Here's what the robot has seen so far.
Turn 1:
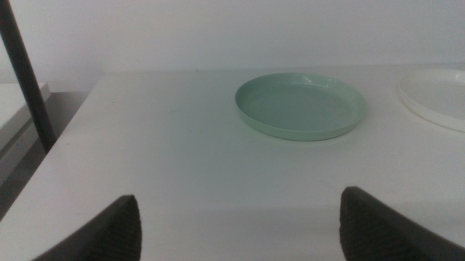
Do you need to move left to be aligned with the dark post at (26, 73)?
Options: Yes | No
Yes
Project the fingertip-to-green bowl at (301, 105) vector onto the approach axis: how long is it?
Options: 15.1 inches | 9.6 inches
15.1 inches
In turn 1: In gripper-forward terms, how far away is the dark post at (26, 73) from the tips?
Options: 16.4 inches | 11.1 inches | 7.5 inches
11.1 inches
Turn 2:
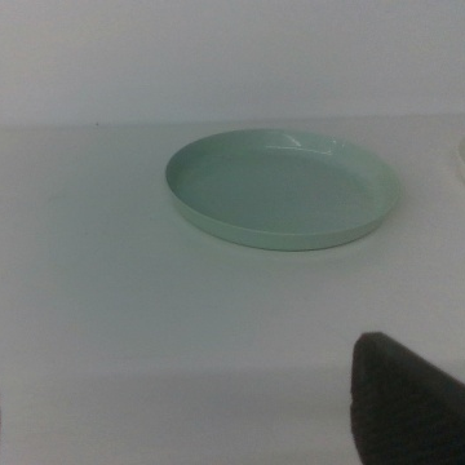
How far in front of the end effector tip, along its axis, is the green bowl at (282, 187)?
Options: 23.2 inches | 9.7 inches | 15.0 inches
15.0 inches
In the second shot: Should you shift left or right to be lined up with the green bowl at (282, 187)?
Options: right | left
right
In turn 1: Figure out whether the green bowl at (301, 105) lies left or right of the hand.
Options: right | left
right
